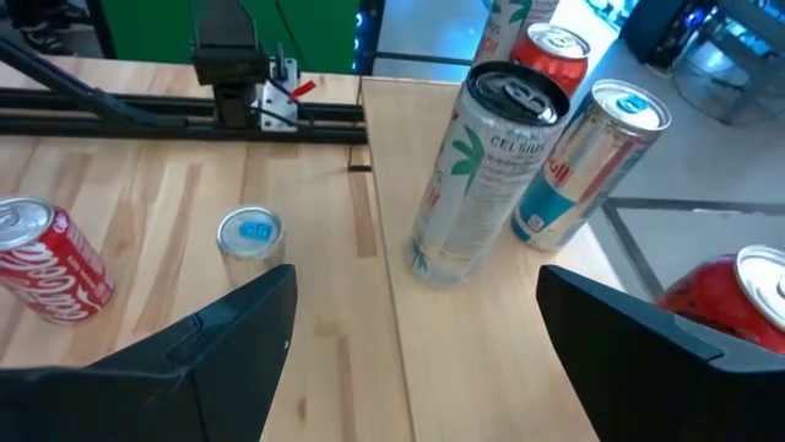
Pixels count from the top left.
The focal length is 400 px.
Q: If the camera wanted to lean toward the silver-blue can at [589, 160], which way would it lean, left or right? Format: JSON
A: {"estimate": "right"}
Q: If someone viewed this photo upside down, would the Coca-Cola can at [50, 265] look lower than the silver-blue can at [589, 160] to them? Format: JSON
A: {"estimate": "no"}
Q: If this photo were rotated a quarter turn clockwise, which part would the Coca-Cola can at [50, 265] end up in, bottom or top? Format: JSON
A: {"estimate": "top"}
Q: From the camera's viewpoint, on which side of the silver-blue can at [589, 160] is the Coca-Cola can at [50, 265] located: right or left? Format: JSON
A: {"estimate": "left"}
